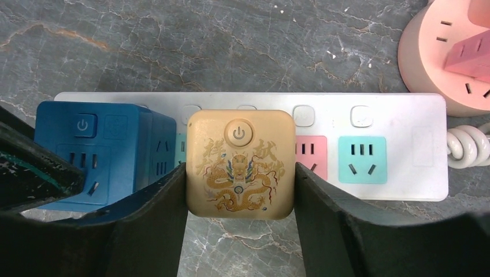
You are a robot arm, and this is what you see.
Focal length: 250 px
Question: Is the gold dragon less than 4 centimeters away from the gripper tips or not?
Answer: Yes.

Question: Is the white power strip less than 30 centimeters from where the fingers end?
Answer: Yes.

